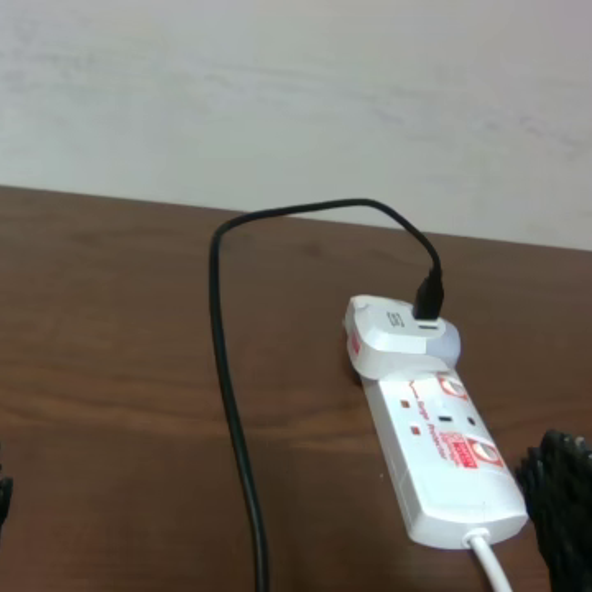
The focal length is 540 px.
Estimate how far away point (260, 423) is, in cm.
33.1
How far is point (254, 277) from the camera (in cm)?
48.7
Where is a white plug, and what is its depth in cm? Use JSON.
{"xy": [459, 494], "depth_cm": 27.1}
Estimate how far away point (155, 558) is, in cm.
24.9
